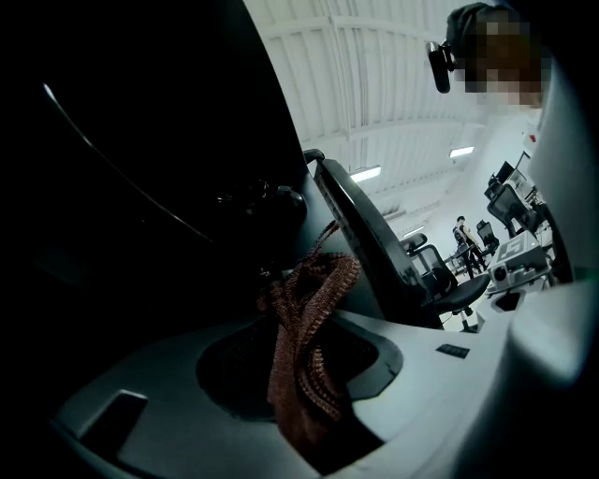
Operator: Is the spot at pixel column 400, row 182 out past 2000 millimeters from the camera?
Robot: yes
Operator: What's the 3D distance the reddish-brown knitted cloth near column 309, row 327 to the spot at pixel column 309, row 140?
Robot: about 2333 millimeters
Operator: Of the spot at pixel column 411, row 280 and the spot at pixel column 327, row 313, which lies nearer to the camera?
Robot: the spot at pixel column 327, row 313
